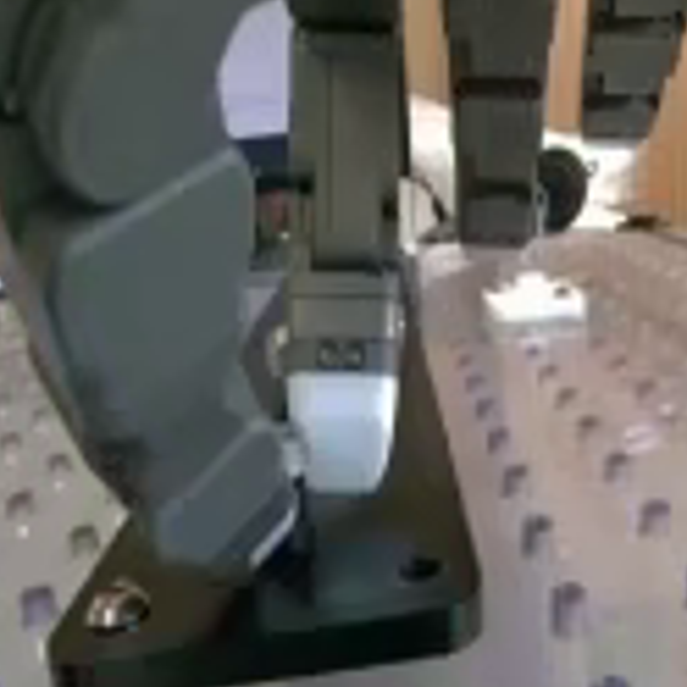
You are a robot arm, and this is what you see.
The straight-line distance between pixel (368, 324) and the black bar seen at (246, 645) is 4.7 centimeters.
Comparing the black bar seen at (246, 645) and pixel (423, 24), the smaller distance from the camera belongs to the black bar seen at (246, 645).
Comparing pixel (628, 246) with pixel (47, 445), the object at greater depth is pixel (628, 246).
